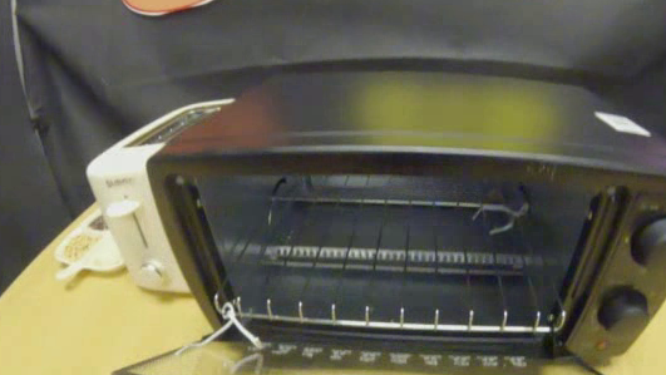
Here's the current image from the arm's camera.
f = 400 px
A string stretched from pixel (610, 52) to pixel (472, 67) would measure 258 millimeters.
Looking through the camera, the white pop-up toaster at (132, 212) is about 323 millimeters away.
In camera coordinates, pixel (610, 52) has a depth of 544 millimeters.
